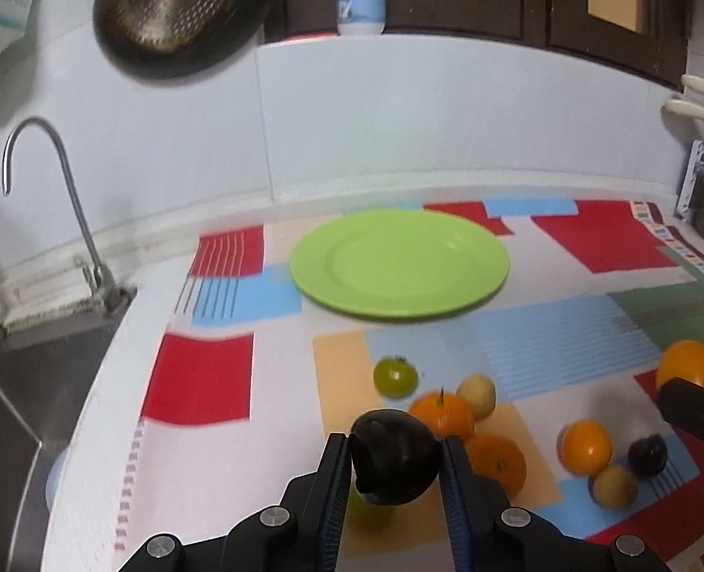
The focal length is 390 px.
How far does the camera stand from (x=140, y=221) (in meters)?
0.47

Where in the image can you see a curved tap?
(73, 193)

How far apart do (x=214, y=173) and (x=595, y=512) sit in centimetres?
50.7

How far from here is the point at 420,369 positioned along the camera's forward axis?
26.7cm

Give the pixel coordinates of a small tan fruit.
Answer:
[475, 396]

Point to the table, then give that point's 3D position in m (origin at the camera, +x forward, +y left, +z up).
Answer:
(86, 474), at (0.204, 0.198, -0.123)

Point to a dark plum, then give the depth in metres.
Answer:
(396, 463), 0.097 metres

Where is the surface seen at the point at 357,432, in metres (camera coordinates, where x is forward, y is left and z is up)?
(0.107, -0.001, -0.043)

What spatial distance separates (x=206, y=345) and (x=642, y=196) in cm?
68.5

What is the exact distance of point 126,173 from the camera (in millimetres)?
427

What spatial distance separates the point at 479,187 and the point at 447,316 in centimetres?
25.6

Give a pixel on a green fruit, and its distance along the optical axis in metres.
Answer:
(394, 375), 0.236 metres

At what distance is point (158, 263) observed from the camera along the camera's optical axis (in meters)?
0.47

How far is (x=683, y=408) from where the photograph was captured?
100 millimetres

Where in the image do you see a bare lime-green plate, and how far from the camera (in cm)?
(399, 263), 39.0 cm

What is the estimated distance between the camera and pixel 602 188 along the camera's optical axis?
1.656 ft

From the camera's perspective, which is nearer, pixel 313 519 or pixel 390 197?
pixel 313 519

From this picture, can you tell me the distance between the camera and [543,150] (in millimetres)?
485

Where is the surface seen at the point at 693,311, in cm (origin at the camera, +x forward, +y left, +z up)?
(29.7, -37.0, -1.0)

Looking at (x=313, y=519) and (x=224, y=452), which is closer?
(x=313, y=519)

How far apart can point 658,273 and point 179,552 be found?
1.698 feet

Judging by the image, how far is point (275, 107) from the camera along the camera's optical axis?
1.384 feet

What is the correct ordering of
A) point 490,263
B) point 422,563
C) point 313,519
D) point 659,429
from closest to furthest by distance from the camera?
1. point 313,519
2. point 422,563
3. point 659,429
4. point 490,263
